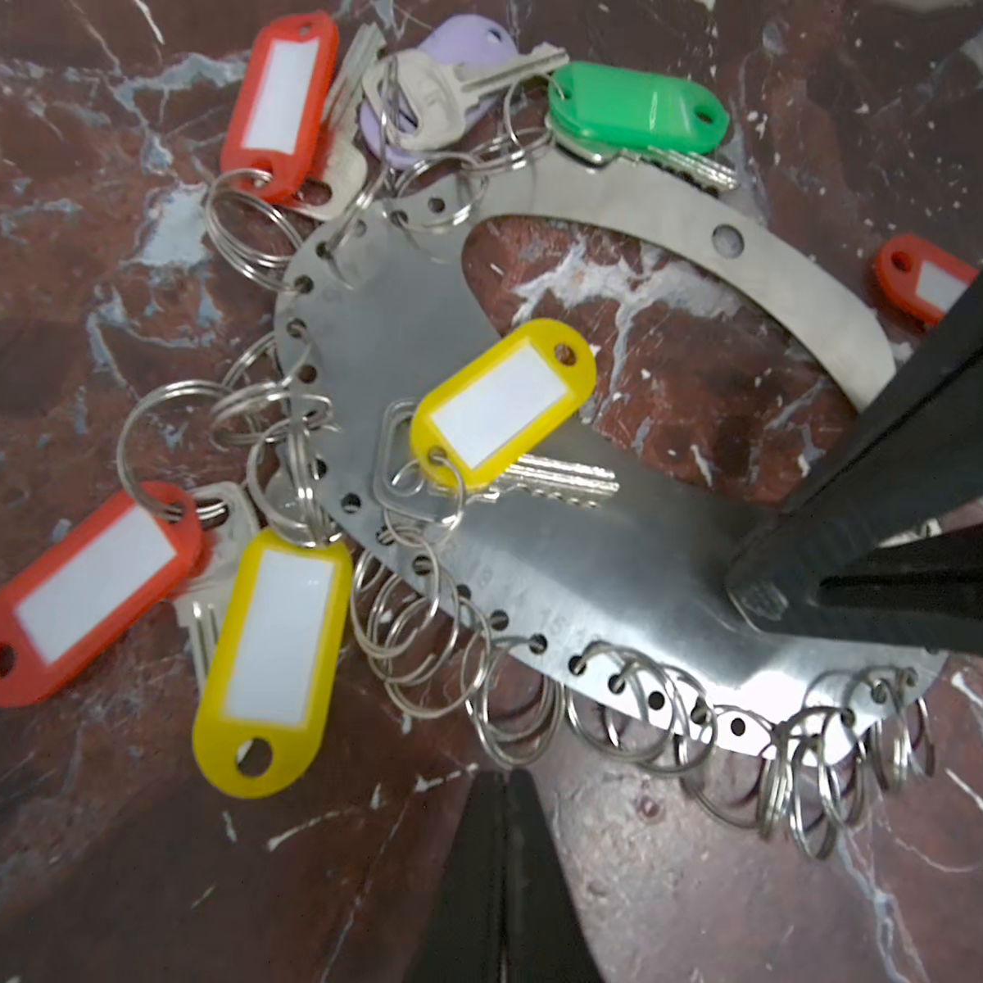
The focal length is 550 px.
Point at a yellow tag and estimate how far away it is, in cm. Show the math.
Pixel: (274, 667)
Edges: (215, 653), (333, 680)
Apparent size = √((333 − 215)² + (680 − 653)²) = 121 px
True size ≈ 2.2 cm
Distance from the camera = focal length × true size ÷ apparent size = 550 × 2.2 ÷ 121 = 10.0 cm
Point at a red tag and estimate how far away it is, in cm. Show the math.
Pixel: (61, 612)
Edges: (46, 553), (119, 636)
Apparent size = √((119 − 46)² + (636 − 553)²) = 111 px
True size ≈ 2.1 cm
Distance from the camera = focal length × true size ÷ apparent size = 550 × 2.1 ÷ 111 = 10.4 cm
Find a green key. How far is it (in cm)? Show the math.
Pixel: (640, 110)
Edges: (550, 95), (728, 126)
Apparent size = √((728 − 550)² + (126 − 95)²) = 181 px
True size ≈ 4.9 cm
Distance from the camera = focal length × true size ÷ apparent size = 550 × 4.9 ÷ 181 = 14.9 cm
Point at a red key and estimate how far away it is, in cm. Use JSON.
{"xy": [924, 278], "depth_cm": 14.8}
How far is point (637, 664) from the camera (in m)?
0.120
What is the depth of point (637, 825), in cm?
11.9
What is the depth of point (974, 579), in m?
0.104
